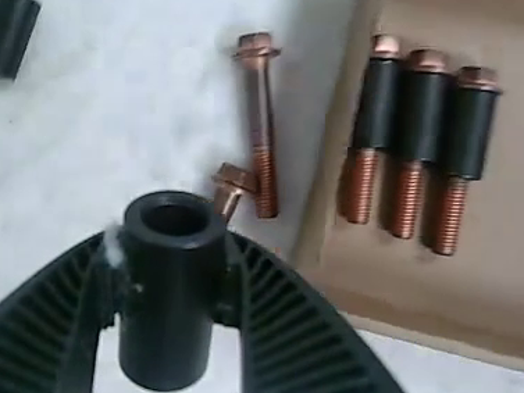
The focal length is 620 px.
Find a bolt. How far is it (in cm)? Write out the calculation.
Position in the image: (255, 53)
Edge pixels: (257, 34), (257, 211)
Span in pixels = 211 - 34 = 177 px
Physical span ~ 7.2 cm
Distance = focal length * physical span / span in pixels = 620 * 7.2 / 177 = 25.2 cm
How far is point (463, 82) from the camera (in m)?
0.240
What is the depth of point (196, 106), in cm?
26.5
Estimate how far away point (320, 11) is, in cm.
26.4
